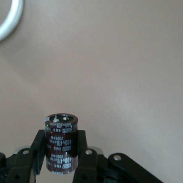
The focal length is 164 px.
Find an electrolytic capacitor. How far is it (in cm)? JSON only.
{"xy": [61, 143], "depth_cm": 13.7}
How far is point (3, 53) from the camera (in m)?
0.30
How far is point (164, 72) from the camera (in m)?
0.31
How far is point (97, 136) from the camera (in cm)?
32.8
